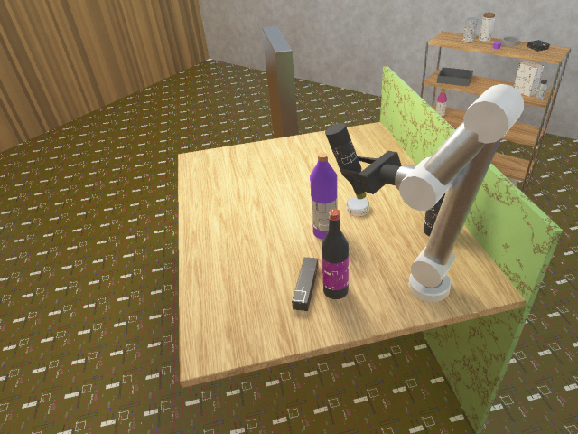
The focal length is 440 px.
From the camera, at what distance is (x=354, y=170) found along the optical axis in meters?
1.244

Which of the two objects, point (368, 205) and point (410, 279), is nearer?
point (410, 279)

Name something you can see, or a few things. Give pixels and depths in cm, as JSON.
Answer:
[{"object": "bottle", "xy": [345, 155], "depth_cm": 121.7}, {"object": "box", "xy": [305, 284], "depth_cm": 132.6}, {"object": "can", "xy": [358, 206], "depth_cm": 160.1}]

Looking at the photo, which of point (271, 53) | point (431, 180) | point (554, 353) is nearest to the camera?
point (431, 180)

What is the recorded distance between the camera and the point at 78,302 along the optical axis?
2.486 m

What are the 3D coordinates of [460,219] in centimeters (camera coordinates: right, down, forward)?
(42.7, 0.6, 108.7)

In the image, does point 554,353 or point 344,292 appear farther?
point 554,353

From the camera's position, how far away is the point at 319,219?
147.9cm

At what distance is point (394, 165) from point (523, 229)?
1.403 feet

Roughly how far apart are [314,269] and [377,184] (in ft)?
1.210

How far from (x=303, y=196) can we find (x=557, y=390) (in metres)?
1.369

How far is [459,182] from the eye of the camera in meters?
1.022

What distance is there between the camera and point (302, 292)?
130.2cm

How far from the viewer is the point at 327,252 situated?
121.0 cm

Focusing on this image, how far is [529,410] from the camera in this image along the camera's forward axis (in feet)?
5.890

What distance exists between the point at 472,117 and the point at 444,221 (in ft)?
0.986

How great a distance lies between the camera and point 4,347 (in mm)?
2289

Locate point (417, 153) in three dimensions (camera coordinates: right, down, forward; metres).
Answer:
(0.532, -0.262, 1.807)
